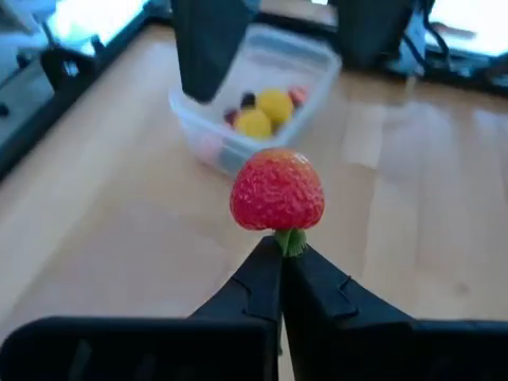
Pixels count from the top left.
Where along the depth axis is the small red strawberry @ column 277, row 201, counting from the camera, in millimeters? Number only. 97
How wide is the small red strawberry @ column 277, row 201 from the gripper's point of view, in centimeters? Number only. 2.8
